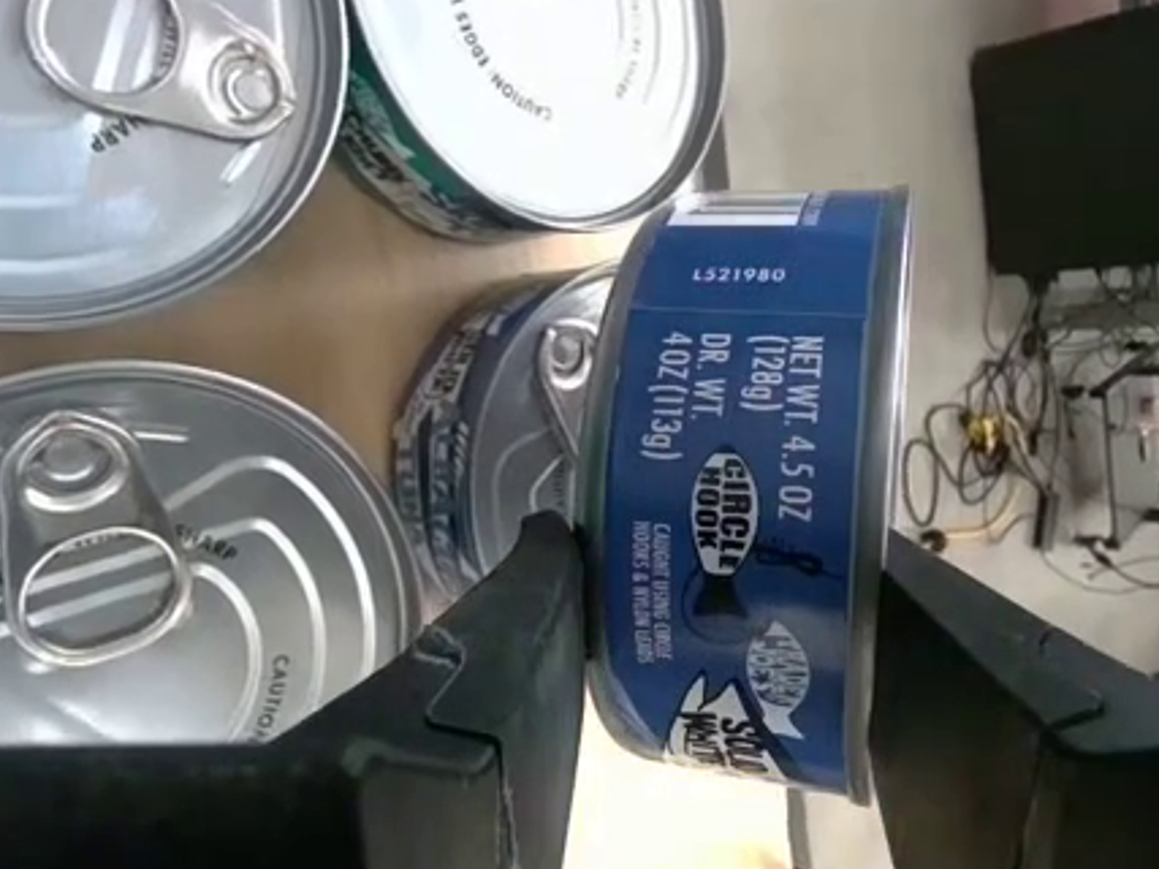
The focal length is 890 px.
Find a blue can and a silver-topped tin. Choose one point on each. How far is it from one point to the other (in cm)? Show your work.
Blue can: at (742, 427), depth ≈ 9.5 cm
Silver-topped tin: at (96, 563), depth ≈ 11.3 cm
Difference across the image ≈ 8.3 cm
Depth difference = 11.3 - 9.5 = 1.8 cm
Distance = √(difference across the image² + depth difference²) = √(8.3² + 1.8²) = 8.5 cm
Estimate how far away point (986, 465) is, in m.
2.38
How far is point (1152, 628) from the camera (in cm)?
318.5
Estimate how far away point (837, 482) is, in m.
0.09
